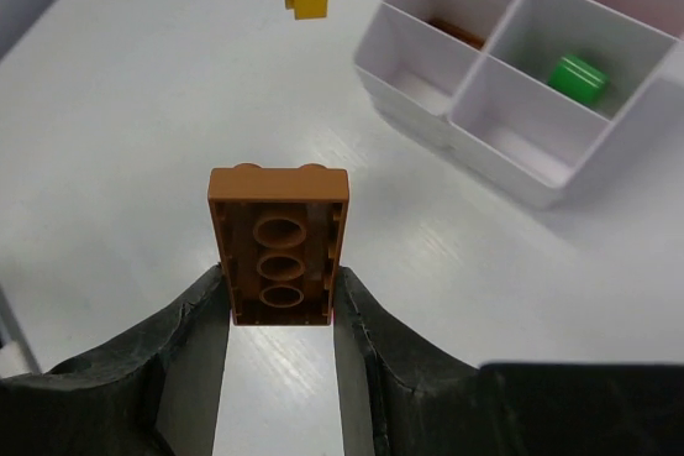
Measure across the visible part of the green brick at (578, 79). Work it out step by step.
Real span ≈ 3.4 cm
Endpoints: (557, 68), (602, 93)
Span in pixels = √((602 - 557)² + (93 - 68)²) = 51 px
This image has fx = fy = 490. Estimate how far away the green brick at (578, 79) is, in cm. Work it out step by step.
Depth = focal length × real span / span in pixels = 490 × 3.4 / 51 = 32.7 cm
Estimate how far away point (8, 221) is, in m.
0.587
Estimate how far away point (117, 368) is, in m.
0.073
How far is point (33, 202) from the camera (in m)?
0.580
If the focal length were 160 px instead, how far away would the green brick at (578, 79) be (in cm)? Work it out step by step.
Depth = focal length × real span / span in pixels = 160 × 3.4 / 51 = 10.7 cm
